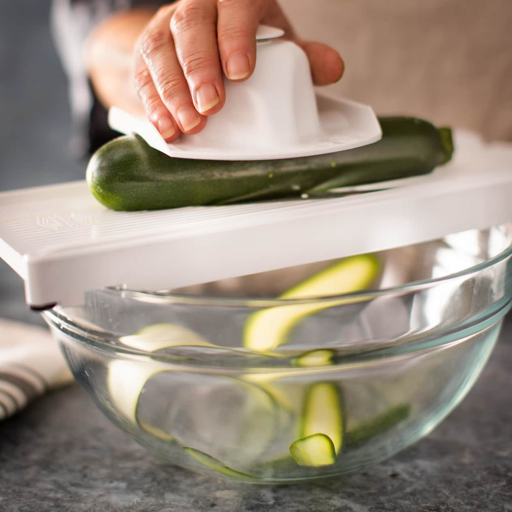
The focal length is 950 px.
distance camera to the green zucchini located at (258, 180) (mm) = 461
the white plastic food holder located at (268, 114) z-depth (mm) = 455
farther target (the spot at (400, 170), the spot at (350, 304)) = spot at (400, 170)
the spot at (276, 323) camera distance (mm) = 404
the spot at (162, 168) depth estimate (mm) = 453
